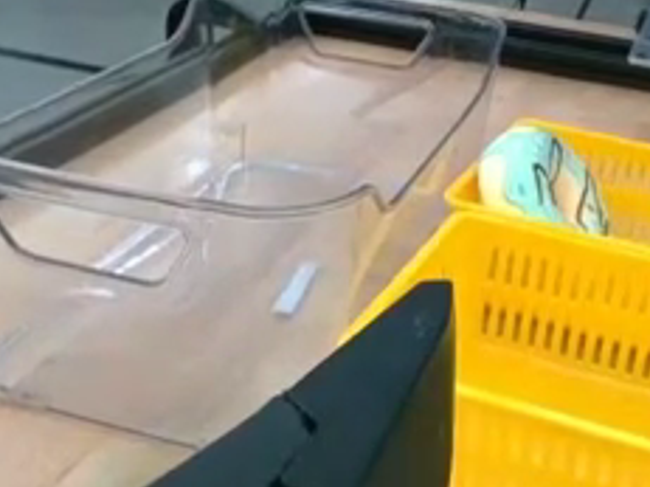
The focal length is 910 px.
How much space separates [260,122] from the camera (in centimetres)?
62.2

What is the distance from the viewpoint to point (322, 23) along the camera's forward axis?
766mm

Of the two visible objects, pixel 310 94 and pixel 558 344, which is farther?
pixel 310 94

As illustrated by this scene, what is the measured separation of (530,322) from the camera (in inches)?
14.87

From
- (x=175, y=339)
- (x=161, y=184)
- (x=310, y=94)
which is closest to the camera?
(x=175, y=339)

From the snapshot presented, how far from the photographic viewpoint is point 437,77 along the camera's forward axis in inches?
27.87

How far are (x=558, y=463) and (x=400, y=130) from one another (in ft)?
1.205

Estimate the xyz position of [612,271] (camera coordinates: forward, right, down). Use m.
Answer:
(0.350, 0.114, 0.011)

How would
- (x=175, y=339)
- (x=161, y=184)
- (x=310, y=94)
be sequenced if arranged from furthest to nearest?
(x=310, y=94), (x=161, y=184), (x=175, y=339)

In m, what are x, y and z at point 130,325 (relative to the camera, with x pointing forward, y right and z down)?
(0.325, -0.063, 0.026)

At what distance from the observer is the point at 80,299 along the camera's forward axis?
1.072 feet

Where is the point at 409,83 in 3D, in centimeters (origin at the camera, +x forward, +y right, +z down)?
(69.4, 6.6, -12.3)

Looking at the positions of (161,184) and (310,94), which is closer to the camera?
(161,184)

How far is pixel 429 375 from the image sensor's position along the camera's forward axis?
8.4cm

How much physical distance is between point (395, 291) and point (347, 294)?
0.68 inches

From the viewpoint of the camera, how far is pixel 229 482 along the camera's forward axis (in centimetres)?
6.5

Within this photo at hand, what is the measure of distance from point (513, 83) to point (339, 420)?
654 millimetres

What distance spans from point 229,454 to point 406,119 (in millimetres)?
572

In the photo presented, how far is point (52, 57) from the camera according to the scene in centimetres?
283.4

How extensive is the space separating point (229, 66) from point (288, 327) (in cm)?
39.5

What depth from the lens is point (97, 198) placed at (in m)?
0.293
